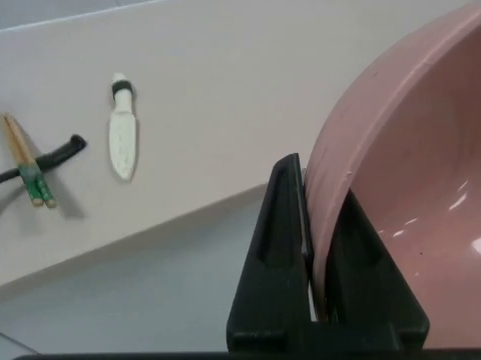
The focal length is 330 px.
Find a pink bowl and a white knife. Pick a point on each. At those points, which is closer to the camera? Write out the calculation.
Pink bowl: pixel (459, 141), depth ≈ 14.7 cm
White knife: pixel (123, 124), depth ≈ 36.2 cm
Depths: 14.7 < 36.2
Answer: pink bowl
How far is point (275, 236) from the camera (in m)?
0.08
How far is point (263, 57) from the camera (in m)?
0.51
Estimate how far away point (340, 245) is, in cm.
8.0
